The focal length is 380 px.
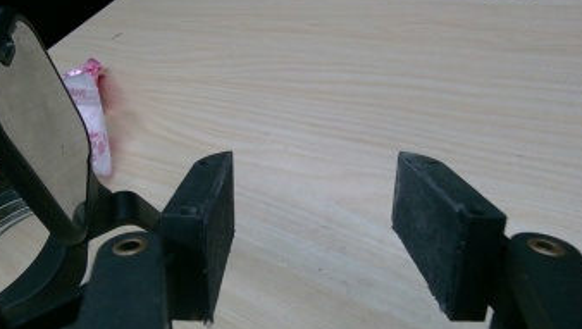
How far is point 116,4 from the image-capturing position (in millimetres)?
567

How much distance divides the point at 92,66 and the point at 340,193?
325 mm

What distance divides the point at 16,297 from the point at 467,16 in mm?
365

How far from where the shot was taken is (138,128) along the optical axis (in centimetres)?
33.9

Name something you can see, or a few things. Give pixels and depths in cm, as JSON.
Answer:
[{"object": "lid", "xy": [30, 131], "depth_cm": 11.6}]

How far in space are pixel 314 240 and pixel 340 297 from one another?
0.120 feet

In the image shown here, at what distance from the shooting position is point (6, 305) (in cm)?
13.7

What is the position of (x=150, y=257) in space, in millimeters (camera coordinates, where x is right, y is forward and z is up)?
(-24, 64, -16)

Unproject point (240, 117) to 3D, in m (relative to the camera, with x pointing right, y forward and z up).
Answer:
(-0.042, 0.312, 0.039)

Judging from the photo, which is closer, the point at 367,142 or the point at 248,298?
the point at 248,298

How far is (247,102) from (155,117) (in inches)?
3.55

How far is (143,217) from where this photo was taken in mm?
179

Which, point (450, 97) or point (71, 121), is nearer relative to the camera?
point (71, 121)

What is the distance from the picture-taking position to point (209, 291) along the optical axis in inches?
2.93

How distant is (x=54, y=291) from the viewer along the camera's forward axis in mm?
147

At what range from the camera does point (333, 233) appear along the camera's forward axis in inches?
8.71

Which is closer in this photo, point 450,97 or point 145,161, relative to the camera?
point 450,97

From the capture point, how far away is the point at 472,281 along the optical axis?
0.238ft
